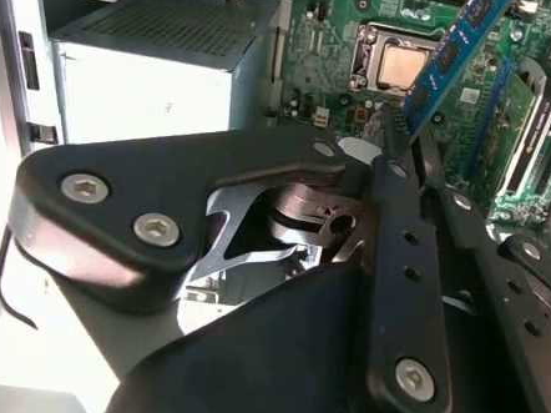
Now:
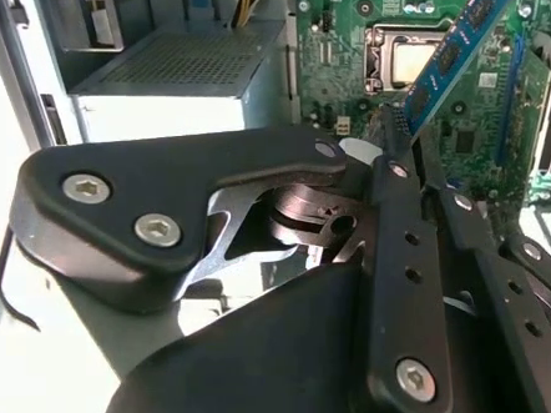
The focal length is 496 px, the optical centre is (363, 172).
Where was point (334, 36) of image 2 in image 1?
[327, 27]
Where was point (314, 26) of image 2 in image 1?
[309, 13]
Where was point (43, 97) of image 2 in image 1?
[20, 35]
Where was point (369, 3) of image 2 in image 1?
out of view
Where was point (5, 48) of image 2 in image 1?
out of view
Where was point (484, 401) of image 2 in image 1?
on the gripper
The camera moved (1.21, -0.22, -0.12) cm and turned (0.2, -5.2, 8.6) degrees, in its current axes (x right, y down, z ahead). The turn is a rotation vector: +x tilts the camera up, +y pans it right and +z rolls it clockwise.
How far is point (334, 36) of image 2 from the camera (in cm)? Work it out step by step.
Same point in image 1: (327, 27)
Lens distortion: small
With the camera's turn undone = (327, 27) rotated by (-0.2, 5.2, -8.6) degrees = (351, 33)
Disparity in x = 351 - 334 = 17 px
Pixels from centre = 351 - 363 = -12 px
Depth = (focal length * move right - pixels from centre * move ahead) / disparity = (496 * 1.21 - (-12) * (-0.12)) / 17 = (600.16 - 1.44) / 17 = 598.72 / 17 = 35.2 cm
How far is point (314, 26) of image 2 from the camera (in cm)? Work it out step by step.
Same point in image 1: (309, 13)
Lens distortion: small
With the camera's turn undone = (309, 13) rotated by (-0.2, 5.2, -8.6) degrees = (331, 23)
Disparity in x = 331 - 314 = 17 px
Pixels from centre = 331 - 363 = -32 px
Depth = (focal length * move right - pixels from centre * move ahead) / disparity = (496 * 1.21 - (-32) * (-0.12)) / 17 = (600.16 - 3.84) / 17 = 596.32 / 17 = 35.1 cm
